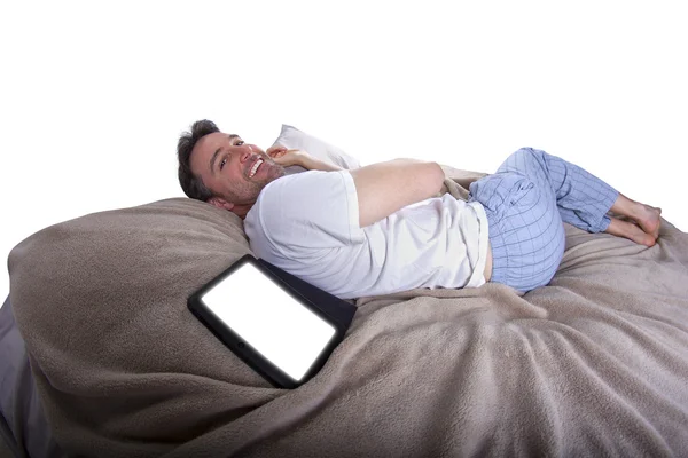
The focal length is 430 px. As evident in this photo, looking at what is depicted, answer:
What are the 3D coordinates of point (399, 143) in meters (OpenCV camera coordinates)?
(0.24, -0.38, 1.91)

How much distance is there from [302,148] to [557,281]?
0.94 meters

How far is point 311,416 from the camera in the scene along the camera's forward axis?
68 centimetres

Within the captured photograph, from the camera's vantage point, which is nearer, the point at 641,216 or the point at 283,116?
the point at 641,216

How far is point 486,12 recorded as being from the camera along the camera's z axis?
1662 mm

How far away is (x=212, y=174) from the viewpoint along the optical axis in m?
1.28

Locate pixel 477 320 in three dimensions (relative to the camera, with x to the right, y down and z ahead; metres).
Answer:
(0.28, 0.19, 0.91)

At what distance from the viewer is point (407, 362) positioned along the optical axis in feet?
2.47

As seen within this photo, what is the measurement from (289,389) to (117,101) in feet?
3.97

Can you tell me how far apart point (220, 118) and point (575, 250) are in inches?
52.2

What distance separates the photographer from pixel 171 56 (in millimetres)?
1507

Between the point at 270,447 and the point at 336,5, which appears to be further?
the point at 336,5

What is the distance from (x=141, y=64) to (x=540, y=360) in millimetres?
1469

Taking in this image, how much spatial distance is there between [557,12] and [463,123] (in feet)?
1.70

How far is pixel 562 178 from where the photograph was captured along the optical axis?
1279mm

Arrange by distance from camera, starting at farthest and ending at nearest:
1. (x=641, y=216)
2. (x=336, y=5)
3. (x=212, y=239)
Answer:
(x=336, y=5)
(x=641, y=216)
(x=212, y=239)

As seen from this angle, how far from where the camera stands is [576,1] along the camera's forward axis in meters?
1.62

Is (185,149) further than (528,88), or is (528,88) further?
(528,88)

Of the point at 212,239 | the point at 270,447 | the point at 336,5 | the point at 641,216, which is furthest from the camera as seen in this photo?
the point at 336,5

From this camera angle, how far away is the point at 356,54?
68.1 inches

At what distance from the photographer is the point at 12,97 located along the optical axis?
131 cm

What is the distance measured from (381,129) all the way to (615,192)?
0.93m

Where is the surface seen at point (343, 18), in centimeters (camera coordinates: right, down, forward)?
(0, -81, 167)
